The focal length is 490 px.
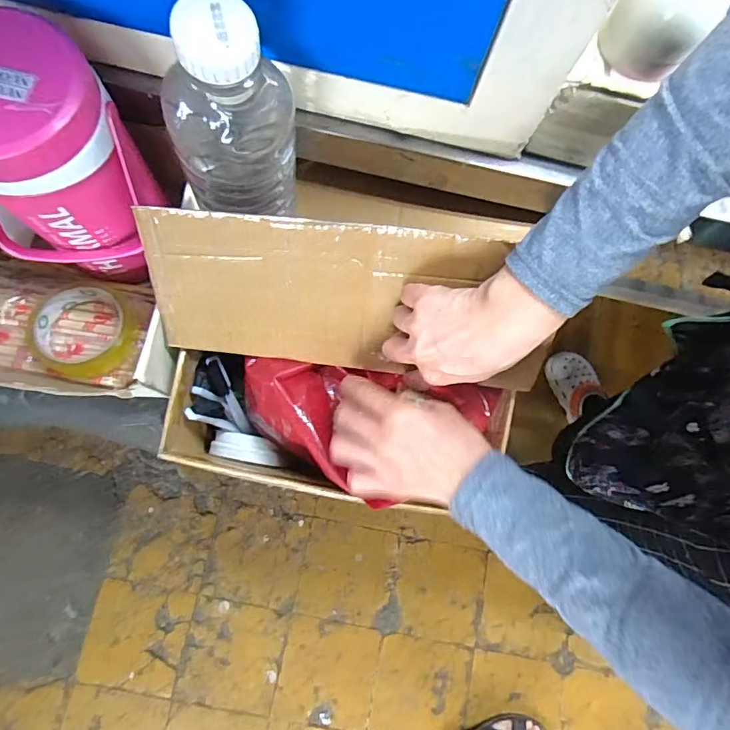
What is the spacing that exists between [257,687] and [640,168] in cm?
118.9

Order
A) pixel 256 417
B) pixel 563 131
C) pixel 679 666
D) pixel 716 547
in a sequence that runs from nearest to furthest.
pixel 679 666, pixel 716 547, pixel 563 131, pixel 256 417

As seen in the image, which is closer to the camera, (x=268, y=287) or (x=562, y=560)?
(x=562, y=560)

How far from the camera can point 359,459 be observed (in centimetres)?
37.6

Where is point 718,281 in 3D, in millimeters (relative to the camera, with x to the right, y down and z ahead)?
(361, -85, 501)

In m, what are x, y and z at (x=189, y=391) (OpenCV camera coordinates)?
(-0.173, 0.026, 0.483)

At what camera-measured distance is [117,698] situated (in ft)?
3.363

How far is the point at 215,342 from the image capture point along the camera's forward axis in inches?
17.77

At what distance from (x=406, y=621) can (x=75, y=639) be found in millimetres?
716

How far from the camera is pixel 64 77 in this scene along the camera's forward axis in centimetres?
33.0

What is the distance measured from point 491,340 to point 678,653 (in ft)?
0.670

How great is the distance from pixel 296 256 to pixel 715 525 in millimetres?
373

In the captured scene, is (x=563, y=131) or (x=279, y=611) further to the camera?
(x=279, y=611)

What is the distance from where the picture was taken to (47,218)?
38.9 cm

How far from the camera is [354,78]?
1.250 feet

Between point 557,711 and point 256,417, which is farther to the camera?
point 557,711

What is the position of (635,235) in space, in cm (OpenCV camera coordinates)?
(15.3, -7.3, 27.7)

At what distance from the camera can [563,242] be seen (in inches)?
11.48

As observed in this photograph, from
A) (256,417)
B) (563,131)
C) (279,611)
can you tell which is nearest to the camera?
(563,131)

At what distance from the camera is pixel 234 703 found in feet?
3.431

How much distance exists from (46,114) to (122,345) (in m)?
0.225

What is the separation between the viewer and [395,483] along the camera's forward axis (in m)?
0.369

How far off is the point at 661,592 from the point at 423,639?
3.105 feet
